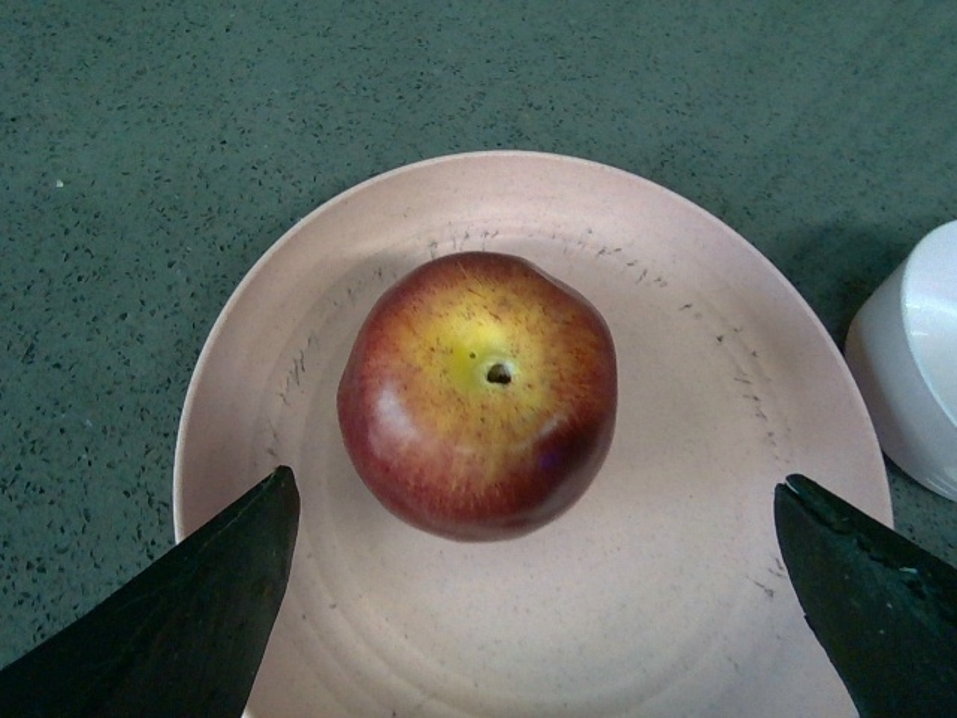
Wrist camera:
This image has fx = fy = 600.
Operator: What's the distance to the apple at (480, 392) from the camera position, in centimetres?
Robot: 13.5cm
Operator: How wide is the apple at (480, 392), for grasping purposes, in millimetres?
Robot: 68mm
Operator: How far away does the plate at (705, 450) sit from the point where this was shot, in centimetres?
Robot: 21.3cm
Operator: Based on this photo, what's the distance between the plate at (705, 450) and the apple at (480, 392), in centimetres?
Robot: 11.5cm
